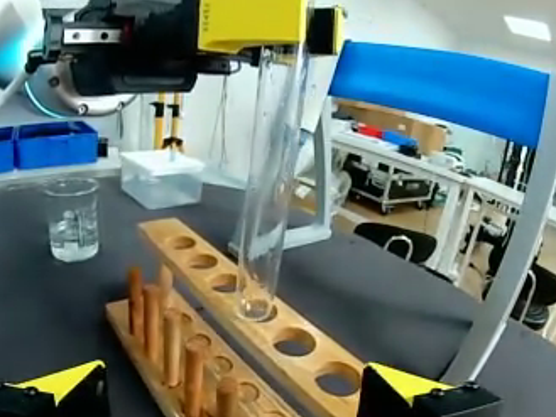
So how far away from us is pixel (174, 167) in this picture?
Looks like 0.535 meters.

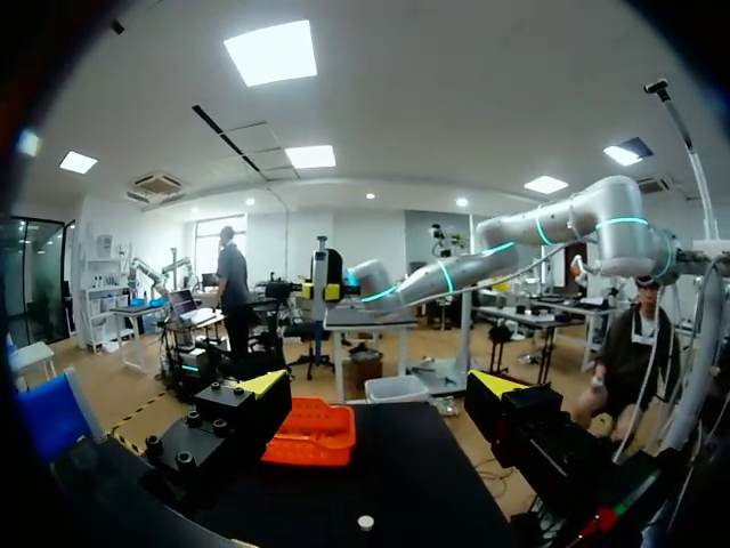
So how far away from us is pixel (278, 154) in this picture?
Looks like 2.588 meters.

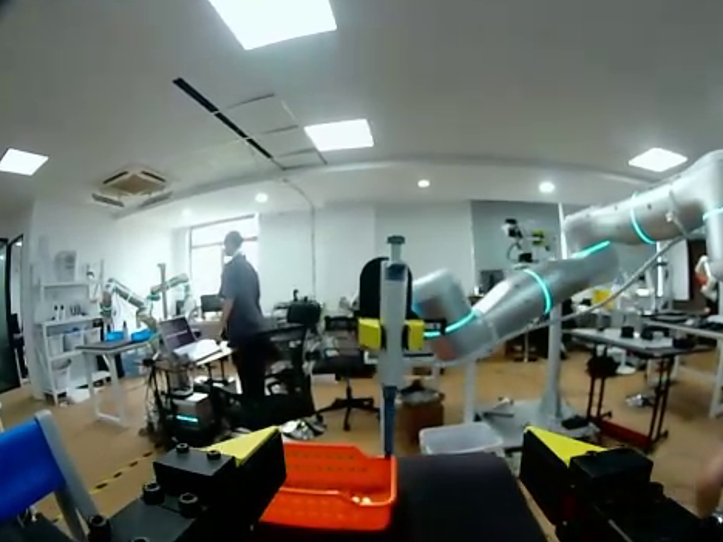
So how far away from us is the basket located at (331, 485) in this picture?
Looks like 0.519 meters.

